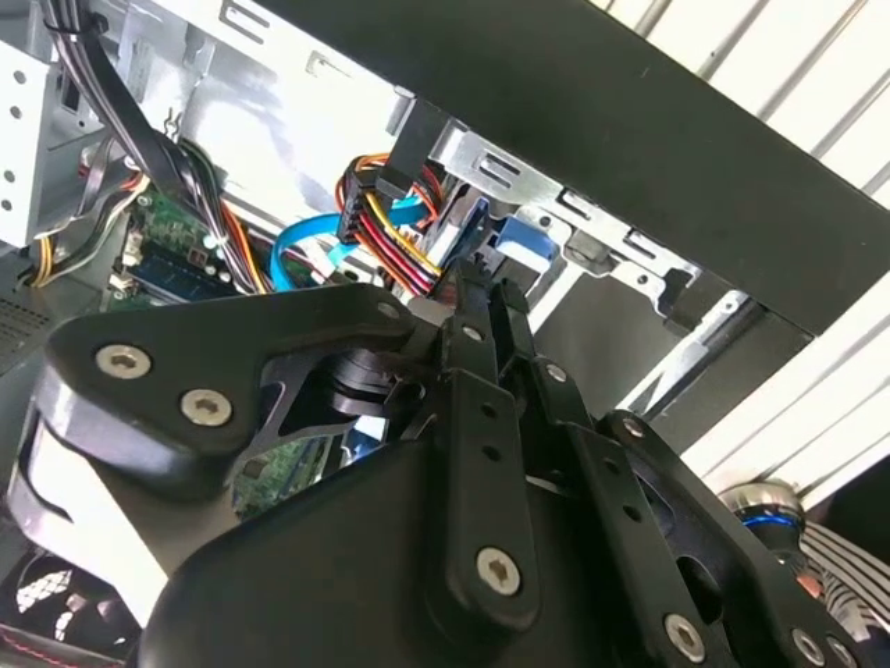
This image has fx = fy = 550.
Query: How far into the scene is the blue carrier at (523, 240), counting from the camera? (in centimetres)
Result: 16.2 centimetres
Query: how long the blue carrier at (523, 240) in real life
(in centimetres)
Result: 1.7 centimetres
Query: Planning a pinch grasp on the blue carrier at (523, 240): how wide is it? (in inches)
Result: 0.4 inches
